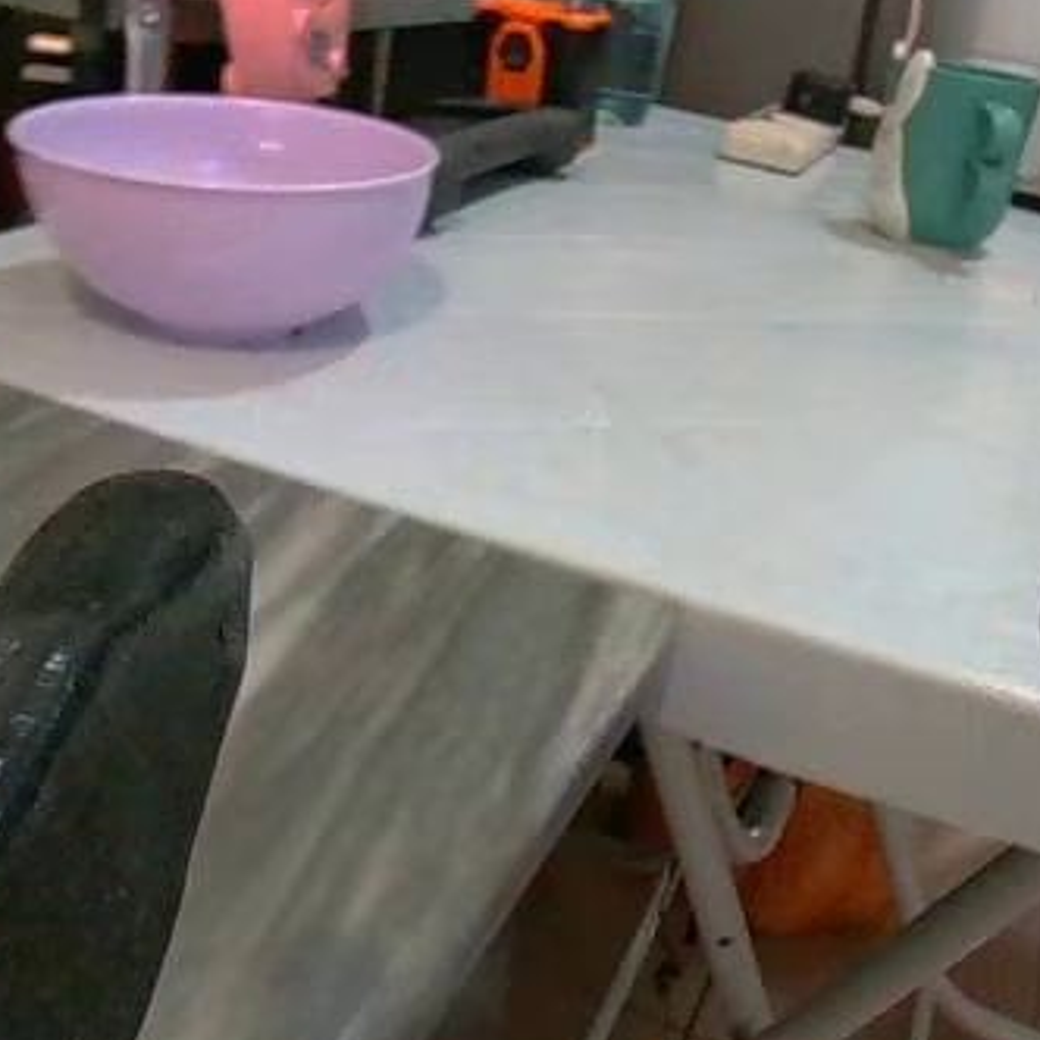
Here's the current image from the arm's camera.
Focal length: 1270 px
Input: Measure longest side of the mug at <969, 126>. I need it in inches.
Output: 3.7in
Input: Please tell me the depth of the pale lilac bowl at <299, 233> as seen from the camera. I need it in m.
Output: 0.409m
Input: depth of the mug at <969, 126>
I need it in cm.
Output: 66.9cm
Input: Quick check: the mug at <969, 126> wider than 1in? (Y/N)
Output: Y
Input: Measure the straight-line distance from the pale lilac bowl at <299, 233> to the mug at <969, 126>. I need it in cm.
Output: 40.9cm
